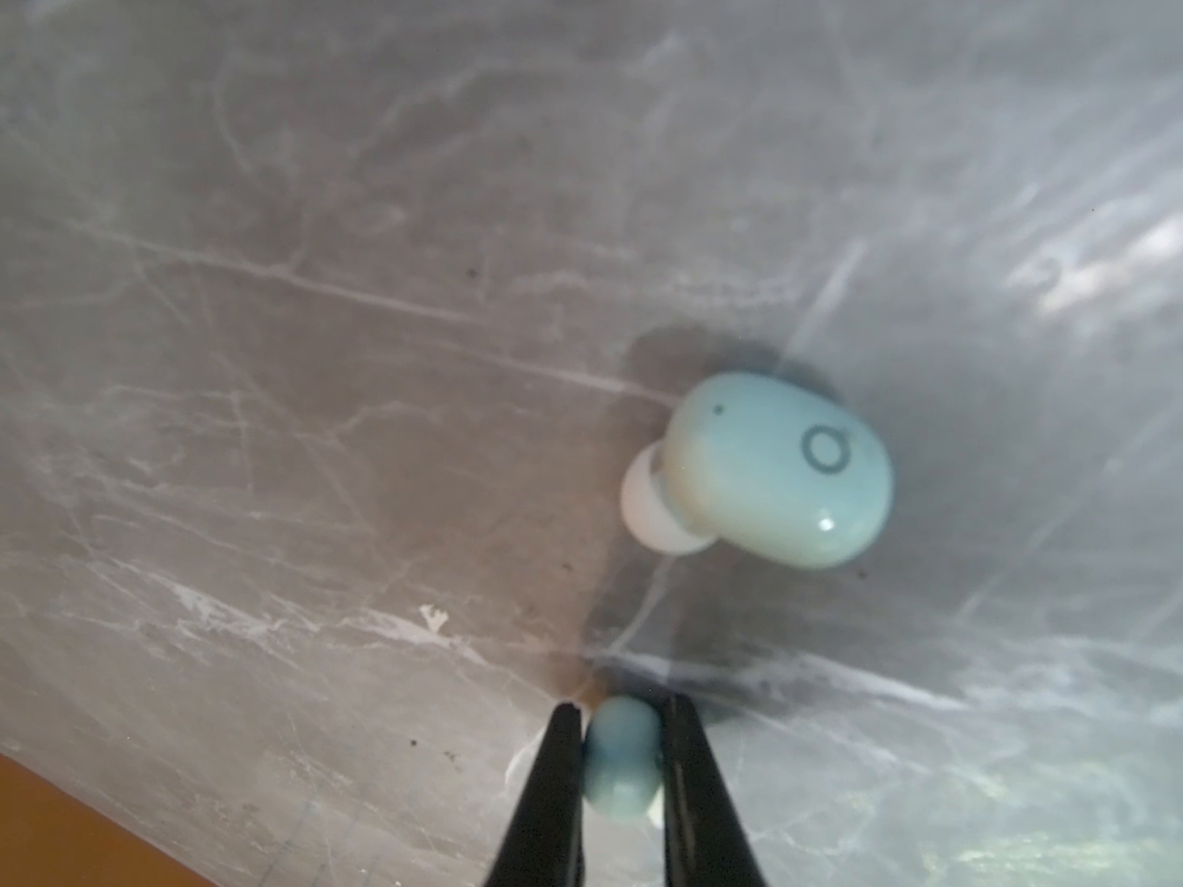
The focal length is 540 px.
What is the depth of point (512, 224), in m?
0.056
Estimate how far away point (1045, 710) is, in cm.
7.1
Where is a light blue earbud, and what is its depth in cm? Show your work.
Pixel: (764, 471)
Edge pixels: (638, 456), (892, 482)
Size in pixels = sqrt((892 - 638)^2 + (482 - 456)^2) = 255 px
True size: about 2.5 cm
Depth = focal length * true size / size in pixels = 540 * 2.5 / 255 = 5.3 cm
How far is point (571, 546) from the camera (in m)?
0.080
